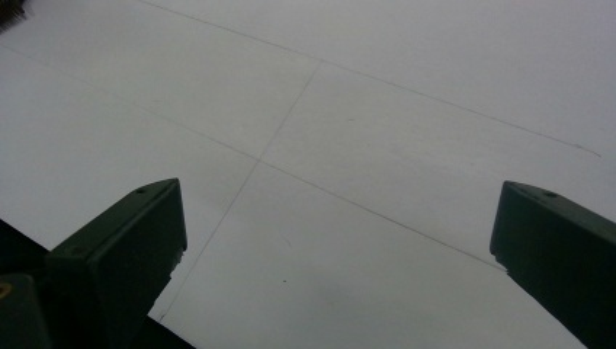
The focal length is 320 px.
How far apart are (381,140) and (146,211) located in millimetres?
161

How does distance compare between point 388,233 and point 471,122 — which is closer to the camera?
point 388,233

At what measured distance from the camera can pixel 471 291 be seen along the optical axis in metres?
0.17

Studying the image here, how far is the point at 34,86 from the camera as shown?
24.9 cm

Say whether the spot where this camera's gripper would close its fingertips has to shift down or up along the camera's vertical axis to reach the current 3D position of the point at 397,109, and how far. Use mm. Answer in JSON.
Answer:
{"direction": "up", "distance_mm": 50}

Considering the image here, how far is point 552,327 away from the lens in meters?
0.16

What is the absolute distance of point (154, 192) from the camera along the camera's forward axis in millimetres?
84

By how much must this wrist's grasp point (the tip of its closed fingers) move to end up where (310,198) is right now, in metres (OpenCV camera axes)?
(-0.007, 0.008, 0.082)

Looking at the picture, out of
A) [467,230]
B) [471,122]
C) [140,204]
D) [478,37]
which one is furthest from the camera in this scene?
[478,37]

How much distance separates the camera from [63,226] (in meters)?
0.20

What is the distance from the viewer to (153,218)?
0.256ft

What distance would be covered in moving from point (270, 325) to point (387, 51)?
0.20 meters

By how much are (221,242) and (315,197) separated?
63 mm

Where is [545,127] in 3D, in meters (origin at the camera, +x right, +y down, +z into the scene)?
(0.154, -0.030, 0.202)

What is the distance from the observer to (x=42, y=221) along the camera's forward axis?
201 millimetres

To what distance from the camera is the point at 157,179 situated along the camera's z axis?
0.20m

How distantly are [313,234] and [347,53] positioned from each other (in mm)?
140

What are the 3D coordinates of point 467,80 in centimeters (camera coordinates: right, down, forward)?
(11.2, -6.6, 22.1)

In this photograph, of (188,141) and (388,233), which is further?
(188,141)

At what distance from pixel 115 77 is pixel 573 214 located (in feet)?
0.94

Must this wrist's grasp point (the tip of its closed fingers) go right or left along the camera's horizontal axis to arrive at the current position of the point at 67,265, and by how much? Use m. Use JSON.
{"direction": "left", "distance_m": 0.051}

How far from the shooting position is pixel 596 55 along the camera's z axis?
222 millimetres

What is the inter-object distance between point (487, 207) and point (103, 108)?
0.27 m

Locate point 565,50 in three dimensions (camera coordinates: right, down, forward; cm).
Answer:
(18.6, -8.9, 22.5)

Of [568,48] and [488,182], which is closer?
[488,182]

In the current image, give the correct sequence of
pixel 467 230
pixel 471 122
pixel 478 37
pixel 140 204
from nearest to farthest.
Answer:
pixel 140 204 → pixel 467 230 → pixel 471 122 → pixel 478 37

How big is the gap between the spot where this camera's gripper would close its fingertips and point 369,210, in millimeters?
83
